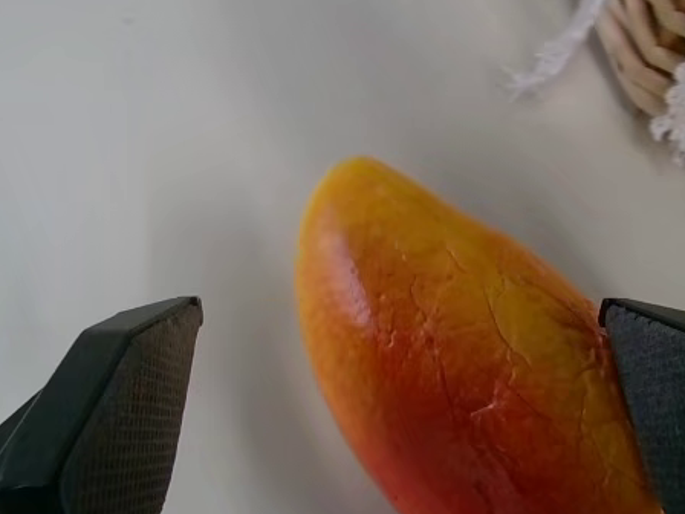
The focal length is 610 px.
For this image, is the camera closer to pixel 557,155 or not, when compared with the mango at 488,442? No.
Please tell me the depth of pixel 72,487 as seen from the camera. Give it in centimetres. Around 6.0 cm.
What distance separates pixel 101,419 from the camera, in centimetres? Around 6.6 cm.
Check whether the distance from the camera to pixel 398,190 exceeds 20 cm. No.
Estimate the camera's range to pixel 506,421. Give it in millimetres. Around 90 mm.
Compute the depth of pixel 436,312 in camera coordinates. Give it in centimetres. Around 9.8 cm.
